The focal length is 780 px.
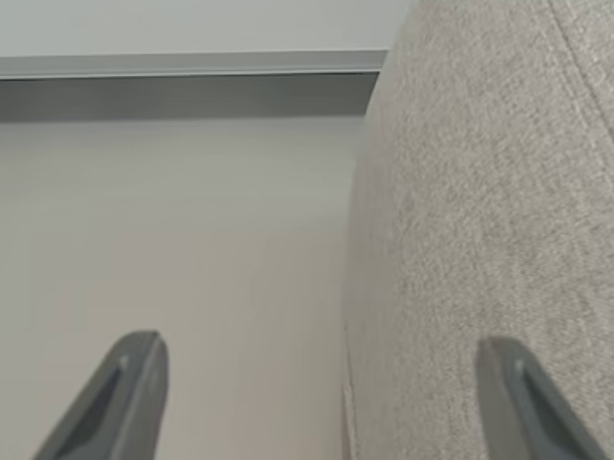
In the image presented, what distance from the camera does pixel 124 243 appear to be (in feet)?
1.894

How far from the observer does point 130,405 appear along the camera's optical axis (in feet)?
0.302

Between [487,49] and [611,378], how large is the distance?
11.3cm

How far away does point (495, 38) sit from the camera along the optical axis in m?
0.230

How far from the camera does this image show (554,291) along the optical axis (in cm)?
17.2

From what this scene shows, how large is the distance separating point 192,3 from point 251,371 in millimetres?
274

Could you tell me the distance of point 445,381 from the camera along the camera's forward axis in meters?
0.198

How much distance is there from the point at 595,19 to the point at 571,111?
3.0cm

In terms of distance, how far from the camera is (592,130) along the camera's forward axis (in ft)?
0.611

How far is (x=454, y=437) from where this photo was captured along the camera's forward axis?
18.7 centimetres

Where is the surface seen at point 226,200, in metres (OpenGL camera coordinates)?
(-0.063, 0.022, -0.609)

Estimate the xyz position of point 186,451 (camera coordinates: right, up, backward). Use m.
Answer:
(-0.074, -0.136, -0.465)

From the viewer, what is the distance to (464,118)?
0.747 ft

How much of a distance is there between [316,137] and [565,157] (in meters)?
0.479

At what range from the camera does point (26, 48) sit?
0.598m

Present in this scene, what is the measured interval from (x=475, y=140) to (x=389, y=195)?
0.051 meters

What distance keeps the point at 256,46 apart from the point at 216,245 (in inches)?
6.27

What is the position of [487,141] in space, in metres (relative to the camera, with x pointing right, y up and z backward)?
(0.049, 0.023, -0.213)
